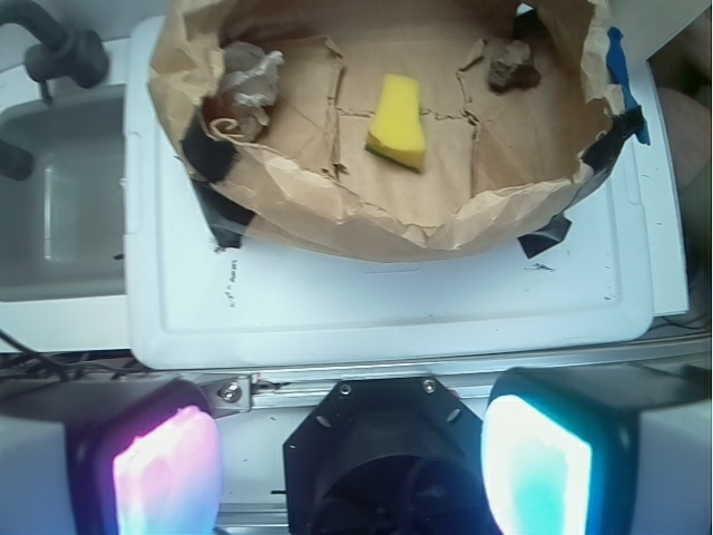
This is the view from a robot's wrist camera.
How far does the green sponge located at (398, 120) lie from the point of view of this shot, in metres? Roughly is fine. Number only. 0.26
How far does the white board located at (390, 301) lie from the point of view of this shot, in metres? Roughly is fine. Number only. 0.28
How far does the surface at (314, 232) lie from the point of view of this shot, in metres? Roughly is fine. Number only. 0.17
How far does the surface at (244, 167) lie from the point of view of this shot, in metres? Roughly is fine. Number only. 0.17
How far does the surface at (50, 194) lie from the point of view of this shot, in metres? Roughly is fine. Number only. 0.30
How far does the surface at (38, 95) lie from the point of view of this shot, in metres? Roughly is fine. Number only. 0.30
